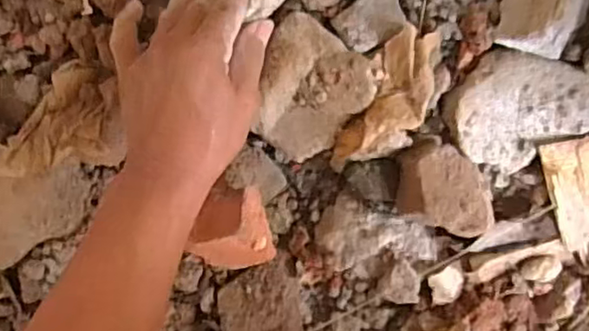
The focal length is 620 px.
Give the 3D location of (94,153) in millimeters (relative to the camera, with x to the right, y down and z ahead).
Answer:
(-133, -8, 411)

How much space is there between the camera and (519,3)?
1.278 feet

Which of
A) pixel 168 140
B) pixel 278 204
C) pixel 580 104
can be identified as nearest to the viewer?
pixel 168 140

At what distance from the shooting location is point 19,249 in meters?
0.445

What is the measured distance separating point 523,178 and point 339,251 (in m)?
0.136

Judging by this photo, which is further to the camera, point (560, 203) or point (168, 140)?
point (560, 203)

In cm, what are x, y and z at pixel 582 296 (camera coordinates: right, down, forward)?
(19.1, 8.6, 41.5)

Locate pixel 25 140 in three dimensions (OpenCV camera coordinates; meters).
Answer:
(-0.181, -0.017, 0.416)

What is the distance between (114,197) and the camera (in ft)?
1.075

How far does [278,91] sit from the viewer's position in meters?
0.396

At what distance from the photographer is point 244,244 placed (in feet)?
1.356

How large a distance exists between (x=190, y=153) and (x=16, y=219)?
0.174m

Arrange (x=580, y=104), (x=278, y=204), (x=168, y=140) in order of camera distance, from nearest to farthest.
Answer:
(x=168, y=140) < (x=580, y=104) < (x=278, y=204)

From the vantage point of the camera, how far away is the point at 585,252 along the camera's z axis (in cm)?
41.1

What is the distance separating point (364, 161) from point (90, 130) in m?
0.183

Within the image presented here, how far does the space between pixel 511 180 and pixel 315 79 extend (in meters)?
0.154

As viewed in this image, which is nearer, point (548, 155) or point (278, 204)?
point (548, 155)

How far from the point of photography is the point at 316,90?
1.312ft

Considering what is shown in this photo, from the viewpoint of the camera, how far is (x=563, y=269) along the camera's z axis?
41.7 centimetres

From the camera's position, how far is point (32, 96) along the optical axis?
40.8cm

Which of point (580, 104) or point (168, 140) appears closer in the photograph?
point (168, 140)

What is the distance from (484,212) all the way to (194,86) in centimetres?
20.3
